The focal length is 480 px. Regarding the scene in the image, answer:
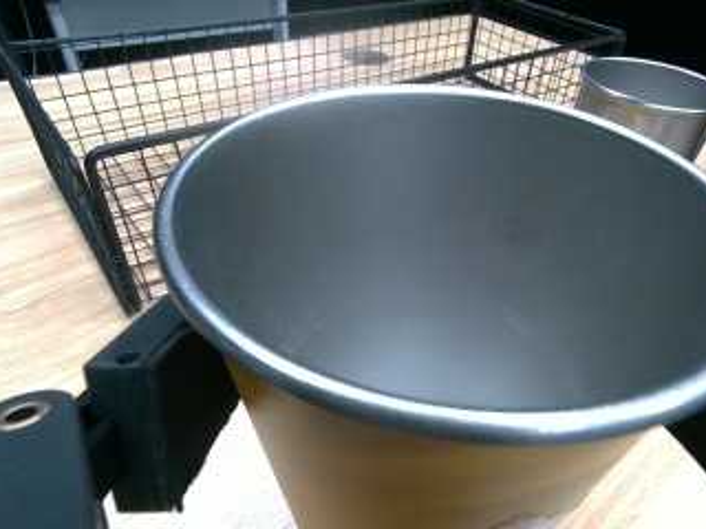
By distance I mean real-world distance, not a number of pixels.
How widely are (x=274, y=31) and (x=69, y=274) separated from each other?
71.47 inches

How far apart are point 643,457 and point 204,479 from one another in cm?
16.2

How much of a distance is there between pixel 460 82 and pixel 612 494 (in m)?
0.386

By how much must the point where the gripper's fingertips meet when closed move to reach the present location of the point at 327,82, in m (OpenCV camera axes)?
(-0.041, -0.174, 0.326)

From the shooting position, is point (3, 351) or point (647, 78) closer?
point (3, 351)

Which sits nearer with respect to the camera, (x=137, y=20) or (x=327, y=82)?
(x=327, y=82)

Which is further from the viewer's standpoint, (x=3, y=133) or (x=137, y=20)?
(x=137, y=20)

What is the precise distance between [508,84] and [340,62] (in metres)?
0.166

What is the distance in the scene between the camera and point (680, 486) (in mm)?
167

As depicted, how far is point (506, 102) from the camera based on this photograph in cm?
9.2

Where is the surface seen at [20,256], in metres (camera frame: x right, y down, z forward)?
(-0.164, -0.004, 0.249)

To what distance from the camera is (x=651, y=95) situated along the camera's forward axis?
0.274 m

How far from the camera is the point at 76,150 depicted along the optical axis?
1.081 ft

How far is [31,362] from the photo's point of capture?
202 millimetres

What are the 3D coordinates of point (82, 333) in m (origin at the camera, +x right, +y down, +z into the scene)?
(-0.116, 0.030, 0.214)

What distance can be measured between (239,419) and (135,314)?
7.6 centimetres

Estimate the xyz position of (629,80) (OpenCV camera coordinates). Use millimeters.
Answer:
(167, -111, 275)

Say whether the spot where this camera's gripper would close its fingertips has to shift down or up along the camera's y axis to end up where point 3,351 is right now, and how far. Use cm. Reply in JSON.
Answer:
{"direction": "down", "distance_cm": 2.8}

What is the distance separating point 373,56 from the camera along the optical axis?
1.636 feet

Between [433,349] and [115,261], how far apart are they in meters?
0.146

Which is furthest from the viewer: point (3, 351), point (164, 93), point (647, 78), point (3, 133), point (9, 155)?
point (164, 93)

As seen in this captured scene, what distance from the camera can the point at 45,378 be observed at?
19.7 cm

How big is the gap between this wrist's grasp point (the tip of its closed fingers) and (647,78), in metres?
0.254

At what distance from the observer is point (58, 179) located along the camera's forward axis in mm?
280

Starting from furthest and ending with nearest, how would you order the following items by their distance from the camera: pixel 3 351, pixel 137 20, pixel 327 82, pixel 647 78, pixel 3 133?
pixel 137 20, pixel 327 82, pixel 3 133, pixel 647 78, pixel 3 351

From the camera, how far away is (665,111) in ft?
0.717

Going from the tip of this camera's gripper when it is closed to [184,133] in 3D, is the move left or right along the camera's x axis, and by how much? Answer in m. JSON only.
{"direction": "left", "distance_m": 0.081}
